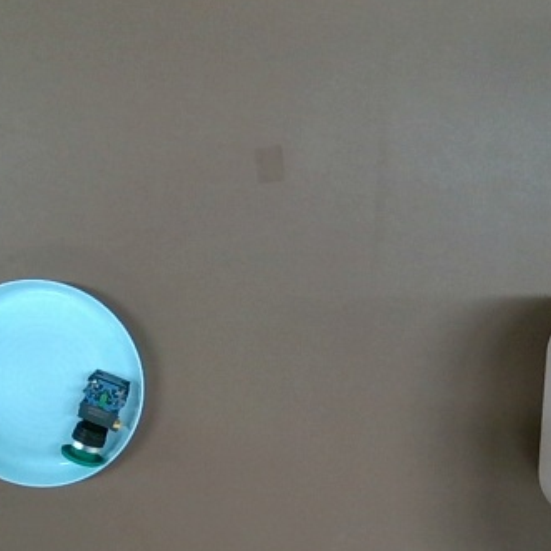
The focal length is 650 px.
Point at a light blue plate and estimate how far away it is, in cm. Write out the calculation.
Location: (17, 357)
Edge pixels: (38, 280), (38, 485)
Size in pixels = 485 - 280 = 205 px
Physical size ≈ 18.2 cm
Depth = focal length * physical size / size in pixels = 650 * 18.2 / 205 = 57.7 cm
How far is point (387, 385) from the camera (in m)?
0.570
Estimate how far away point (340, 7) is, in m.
0.520
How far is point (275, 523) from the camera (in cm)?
59.1
